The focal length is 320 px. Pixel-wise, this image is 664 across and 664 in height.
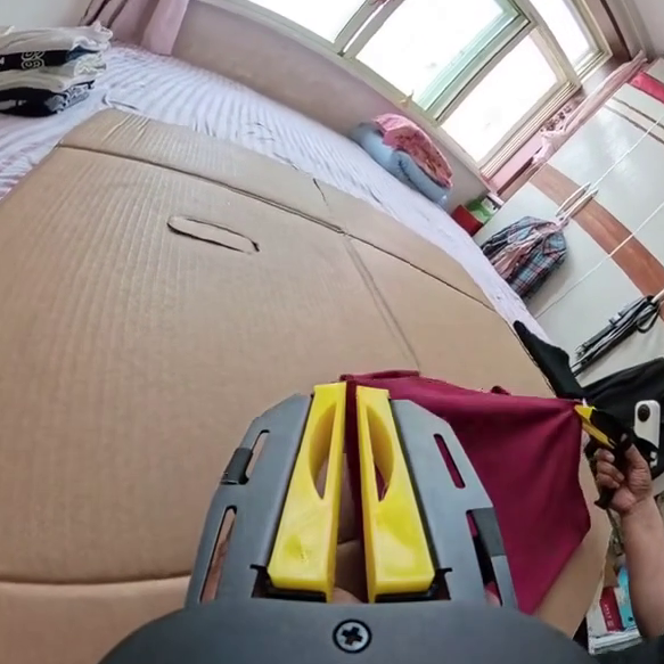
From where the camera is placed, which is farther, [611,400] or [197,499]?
[611,400]

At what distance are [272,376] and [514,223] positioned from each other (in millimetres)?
3778

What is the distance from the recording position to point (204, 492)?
0.752 ft

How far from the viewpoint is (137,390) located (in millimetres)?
259

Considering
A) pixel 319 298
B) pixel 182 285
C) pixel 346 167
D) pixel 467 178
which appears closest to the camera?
pixel 182 285

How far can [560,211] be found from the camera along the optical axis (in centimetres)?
292.6

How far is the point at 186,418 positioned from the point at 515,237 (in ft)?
12.07

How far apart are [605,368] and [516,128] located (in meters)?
3.45

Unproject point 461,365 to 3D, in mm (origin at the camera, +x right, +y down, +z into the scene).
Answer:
(296, 68, 694)

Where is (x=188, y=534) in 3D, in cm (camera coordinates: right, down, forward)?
(-11.2, 14.9, 19.8)

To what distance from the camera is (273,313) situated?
444 millimetres

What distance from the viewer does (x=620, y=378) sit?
203.4 cm

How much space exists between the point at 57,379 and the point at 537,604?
0.67 metres

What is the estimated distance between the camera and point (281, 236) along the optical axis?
0.62m

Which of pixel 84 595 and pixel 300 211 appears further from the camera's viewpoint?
pixel 300 211

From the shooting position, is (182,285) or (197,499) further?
(182,285)

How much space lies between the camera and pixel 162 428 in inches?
9.77

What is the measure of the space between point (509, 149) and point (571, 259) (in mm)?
2079

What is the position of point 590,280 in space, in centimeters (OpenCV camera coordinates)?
(253.0, -62.0, 257.0)

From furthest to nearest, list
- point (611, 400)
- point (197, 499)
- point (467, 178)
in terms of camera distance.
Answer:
point (467, 178), point (611, 400), point (197, 499)

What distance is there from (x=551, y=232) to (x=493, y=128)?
187.1 cm

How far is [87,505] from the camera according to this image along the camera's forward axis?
0.17 meters

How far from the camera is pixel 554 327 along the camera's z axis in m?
2.79
